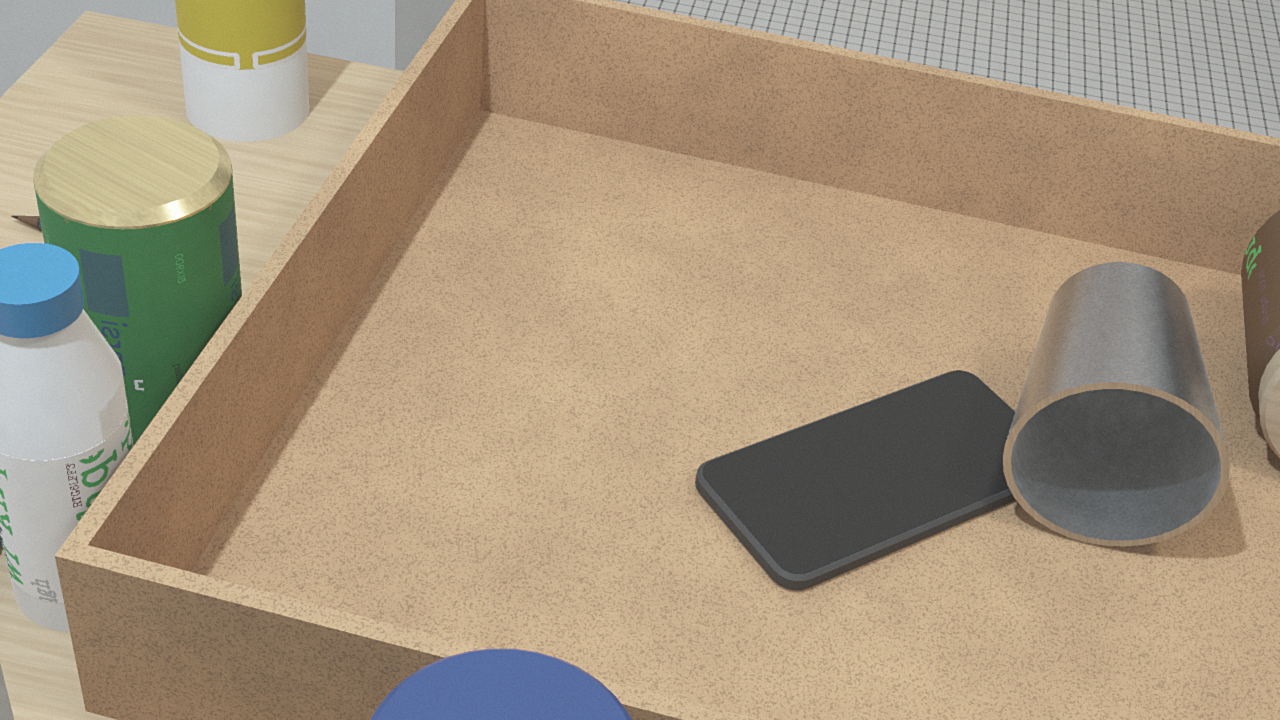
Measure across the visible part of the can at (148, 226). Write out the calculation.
Actual size ≈ 8.8 cm
Opposite edges: (101, 119), (202, 349)
Apparent size = √((202 − 101)² + (349 − 119)²) = 251 px
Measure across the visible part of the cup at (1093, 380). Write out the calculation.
Actual size ≈ 11.0 cm
Opposite edges: (1067, 279), (1137, 544)
Apparent size = √((1137 − 1067)² + (544 − 279)²) = 274 px
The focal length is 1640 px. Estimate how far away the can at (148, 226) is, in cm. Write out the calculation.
Depth = focal length × actual size / apparent size = 1640 × 8.8 / 251 = 57.5 cm
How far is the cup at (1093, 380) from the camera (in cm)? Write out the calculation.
Depth = focal length × actual size / apparent size = 1640 × 11.0 / 274 = 65.8 cm
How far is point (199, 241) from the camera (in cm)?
56.0
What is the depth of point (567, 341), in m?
0.697
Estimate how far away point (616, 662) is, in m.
0.568
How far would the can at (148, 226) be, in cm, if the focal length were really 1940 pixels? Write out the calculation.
Depth = focal length × actual size / apparent size = 1940 × 8.8 / 251 = 68.0 cm
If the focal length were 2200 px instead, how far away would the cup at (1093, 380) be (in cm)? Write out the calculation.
Depth = focal length × actual size / apparent size = 2200 × 11.0 / 274 = 88.3 cm
